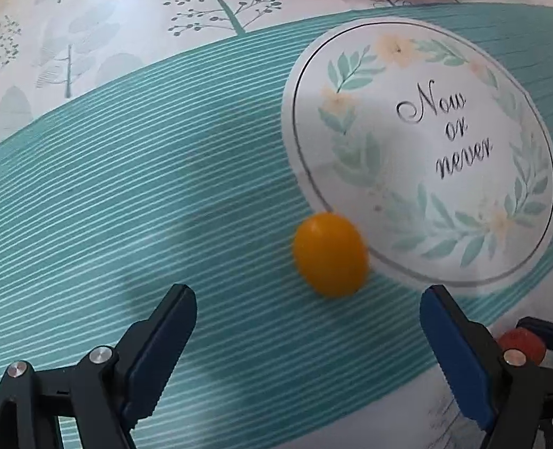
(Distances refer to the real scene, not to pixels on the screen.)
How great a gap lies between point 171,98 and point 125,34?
8.4 centimetres

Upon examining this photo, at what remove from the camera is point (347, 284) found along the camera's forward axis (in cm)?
12.9

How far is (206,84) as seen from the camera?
181 millimetres

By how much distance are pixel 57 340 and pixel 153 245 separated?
0.079 metres

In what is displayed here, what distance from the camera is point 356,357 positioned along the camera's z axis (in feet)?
0.465

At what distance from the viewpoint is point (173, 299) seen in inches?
4.16

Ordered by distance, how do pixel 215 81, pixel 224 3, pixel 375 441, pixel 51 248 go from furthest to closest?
pixel 224 3 → pixel 215 81 → pixel 51 248 → pixel 375 441

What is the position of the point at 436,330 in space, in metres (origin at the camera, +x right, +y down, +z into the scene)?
(0.052, 0.036, 0.095)

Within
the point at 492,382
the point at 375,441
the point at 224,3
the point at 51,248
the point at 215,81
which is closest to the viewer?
the point at 492,382

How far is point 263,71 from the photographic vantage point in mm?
184

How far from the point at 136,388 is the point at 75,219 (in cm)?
12.4

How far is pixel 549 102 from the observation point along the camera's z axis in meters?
0.189

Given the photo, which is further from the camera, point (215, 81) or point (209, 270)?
point (215, 81)

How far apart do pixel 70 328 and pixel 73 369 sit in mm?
93

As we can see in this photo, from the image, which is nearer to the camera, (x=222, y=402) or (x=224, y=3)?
(x=222, y=402)

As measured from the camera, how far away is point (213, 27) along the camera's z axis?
0.194 meters

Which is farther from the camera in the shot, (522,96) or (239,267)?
(522,96)

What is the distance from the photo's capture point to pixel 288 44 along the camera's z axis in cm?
19.0

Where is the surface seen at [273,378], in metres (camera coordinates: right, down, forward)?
(-0.002, 0.071, 0.139)

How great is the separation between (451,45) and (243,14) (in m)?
0.161

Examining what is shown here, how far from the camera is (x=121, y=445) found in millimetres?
48

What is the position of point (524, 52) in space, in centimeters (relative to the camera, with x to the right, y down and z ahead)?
(22.5, -15.6, 20.4)

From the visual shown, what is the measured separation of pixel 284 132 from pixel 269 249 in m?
0.064
